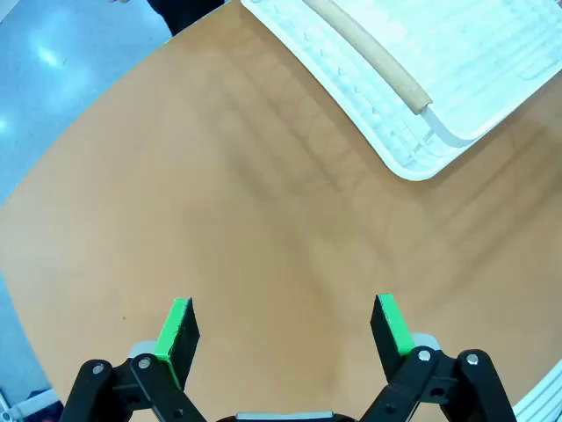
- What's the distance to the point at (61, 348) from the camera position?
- 309 millimeters.
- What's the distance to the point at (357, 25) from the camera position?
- 167 millimeters.
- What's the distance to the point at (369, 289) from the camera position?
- 279 millimeters.
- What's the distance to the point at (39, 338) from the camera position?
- 315 millimeters.
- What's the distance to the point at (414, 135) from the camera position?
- 282 millimeters.
